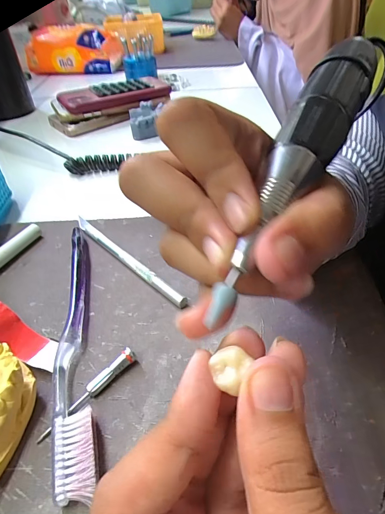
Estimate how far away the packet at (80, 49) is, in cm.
65.3
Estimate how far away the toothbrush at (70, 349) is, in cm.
20.3
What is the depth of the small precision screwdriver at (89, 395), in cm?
17.6
